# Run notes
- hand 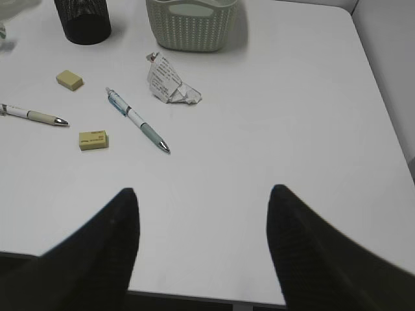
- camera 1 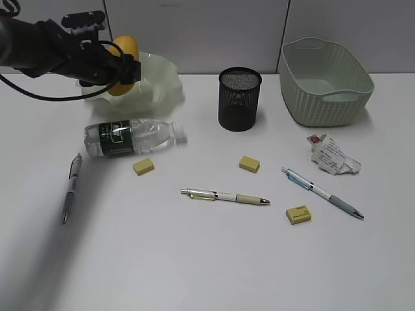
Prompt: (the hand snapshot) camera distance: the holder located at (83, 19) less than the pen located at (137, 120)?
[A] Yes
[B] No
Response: [B]

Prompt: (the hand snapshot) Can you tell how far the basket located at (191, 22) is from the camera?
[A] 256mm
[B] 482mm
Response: [B]

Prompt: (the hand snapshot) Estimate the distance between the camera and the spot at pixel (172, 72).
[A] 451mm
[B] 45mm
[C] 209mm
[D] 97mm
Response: [A]

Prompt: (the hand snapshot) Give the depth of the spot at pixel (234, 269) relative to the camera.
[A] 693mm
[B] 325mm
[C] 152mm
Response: [B]

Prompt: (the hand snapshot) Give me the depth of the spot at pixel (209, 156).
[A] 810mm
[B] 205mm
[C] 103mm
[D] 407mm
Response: [D]

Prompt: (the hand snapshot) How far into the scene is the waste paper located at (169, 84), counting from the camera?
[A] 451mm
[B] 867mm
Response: [A]

